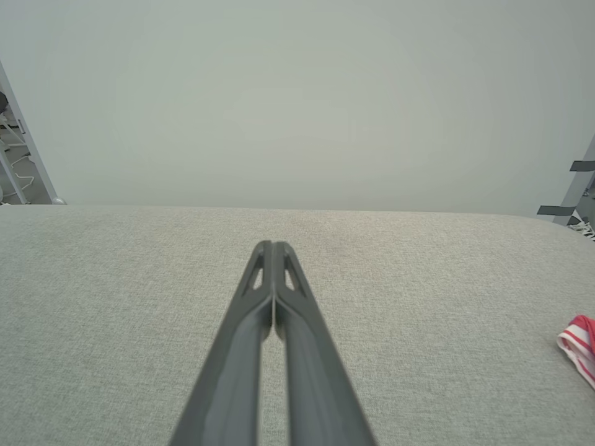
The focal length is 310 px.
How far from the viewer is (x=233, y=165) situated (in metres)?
0.611

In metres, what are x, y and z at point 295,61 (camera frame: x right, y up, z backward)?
(-0.004, 0.266, -0.501)

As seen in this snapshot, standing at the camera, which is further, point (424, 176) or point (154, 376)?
point (424, 176)

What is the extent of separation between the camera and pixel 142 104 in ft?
1.856

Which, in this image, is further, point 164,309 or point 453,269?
point 453,269

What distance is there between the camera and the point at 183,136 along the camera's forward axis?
592mm

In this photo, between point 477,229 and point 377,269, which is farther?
point 477,229

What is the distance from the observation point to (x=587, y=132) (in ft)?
1.690

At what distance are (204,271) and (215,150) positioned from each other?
36.3cm

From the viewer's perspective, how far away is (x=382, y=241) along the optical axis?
0.363 meters

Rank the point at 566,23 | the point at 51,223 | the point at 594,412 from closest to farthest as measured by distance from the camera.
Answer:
1. the point at 594,412
2. the point at 51,223
3. the point at 566,23

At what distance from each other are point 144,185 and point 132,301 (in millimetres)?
475

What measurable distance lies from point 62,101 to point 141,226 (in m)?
0.438

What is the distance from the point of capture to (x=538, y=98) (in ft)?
1.630

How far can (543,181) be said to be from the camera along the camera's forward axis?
56.3 cm

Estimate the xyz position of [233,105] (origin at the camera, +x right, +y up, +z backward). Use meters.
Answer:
(-0.117, 0.216, -0.549)

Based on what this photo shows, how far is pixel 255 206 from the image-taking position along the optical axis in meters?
0.656

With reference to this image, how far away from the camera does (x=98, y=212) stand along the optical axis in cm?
41.7

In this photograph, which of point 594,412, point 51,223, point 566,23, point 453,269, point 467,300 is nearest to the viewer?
point 594,412

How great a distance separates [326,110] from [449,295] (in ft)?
1.208

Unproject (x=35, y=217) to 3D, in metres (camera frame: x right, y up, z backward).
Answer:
(-0.394, 0.009, -0.409)

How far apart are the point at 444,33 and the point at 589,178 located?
0.360 metres

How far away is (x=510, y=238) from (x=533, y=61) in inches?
11.25
